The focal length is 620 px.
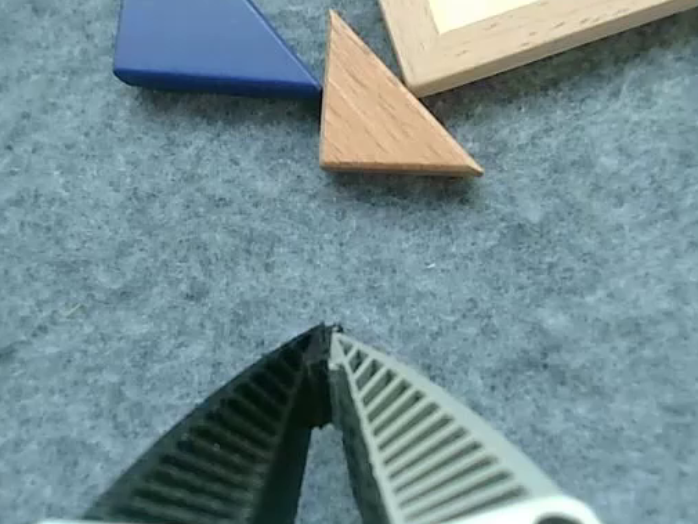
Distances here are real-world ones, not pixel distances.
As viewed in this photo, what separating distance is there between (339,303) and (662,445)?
7.2cm

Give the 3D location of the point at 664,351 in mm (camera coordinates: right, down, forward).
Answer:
(64, 18, 126)

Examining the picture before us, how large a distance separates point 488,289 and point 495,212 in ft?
0.055

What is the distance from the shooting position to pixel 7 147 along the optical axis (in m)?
0.152

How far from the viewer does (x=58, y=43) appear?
152mm

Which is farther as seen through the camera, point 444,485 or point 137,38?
point 137,38

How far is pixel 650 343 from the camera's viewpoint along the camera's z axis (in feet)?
0.414

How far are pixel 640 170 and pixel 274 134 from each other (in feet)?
0.261

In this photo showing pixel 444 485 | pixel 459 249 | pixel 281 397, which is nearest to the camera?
pixel 444 485

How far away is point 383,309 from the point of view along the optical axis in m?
0.135

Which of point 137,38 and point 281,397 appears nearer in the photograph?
point 281,397

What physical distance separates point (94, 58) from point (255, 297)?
7.0 cm

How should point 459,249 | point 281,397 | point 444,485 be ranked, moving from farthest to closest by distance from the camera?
point 459,249 → point 281,397 → point 444,485

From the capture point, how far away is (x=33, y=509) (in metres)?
0.145

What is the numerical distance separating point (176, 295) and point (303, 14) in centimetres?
7.1

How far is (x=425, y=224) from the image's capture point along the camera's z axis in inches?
5.33

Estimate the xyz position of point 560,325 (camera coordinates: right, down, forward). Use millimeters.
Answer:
(44, 13, 129)

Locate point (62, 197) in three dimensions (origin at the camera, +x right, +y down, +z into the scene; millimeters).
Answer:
(-67, -15, 149)

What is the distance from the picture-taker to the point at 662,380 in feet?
0.412

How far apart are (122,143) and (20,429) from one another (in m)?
0.070

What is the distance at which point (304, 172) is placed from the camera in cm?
14.1

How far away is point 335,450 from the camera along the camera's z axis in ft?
0.439

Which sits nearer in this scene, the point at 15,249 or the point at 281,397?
the point at 281,397
